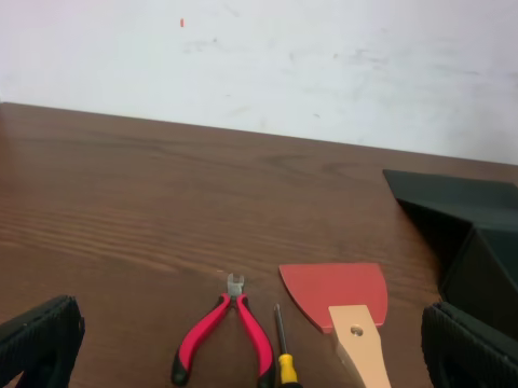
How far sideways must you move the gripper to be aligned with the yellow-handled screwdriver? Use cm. right: 2.5
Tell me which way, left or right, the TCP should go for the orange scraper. right
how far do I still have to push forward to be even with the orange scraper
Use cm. 16.8
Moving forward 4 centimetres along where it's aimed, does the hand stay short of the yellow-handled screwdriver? yes
